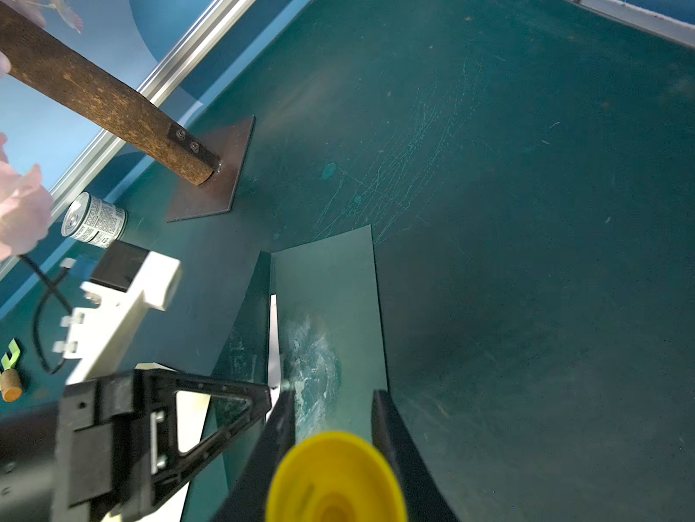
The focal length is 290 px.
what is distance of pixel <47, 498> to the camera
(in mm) approximately 141 mm
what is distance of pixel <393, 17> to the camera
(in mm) approximately 342 mm
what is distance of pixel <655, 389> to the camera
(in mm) approximately 167 mm
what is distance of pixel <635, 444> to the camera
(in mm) approximately 164 mm
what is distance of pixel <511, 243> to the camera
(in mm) approximately 216 mm
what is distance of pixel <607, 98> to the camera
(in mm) approximately 219 mm
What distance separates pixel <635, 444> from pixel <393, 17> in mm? approximately 411 mm
